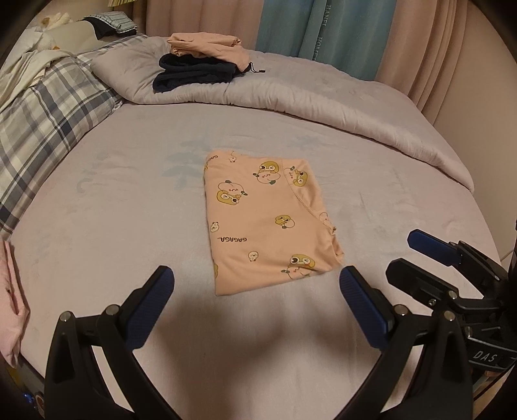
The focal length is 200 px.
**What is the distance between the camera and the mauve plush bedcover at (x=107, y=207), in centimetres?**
about 21.0 centimetres

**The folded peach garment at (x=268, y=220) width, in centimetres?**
about 12.9 centimetres

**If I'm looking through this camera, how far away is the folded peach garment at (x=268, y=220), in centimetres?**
about 20.6 centimetres

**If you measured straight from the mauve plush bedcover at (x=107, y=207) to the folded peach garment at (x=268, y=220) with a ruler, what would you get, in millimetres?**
about 209 millimetres

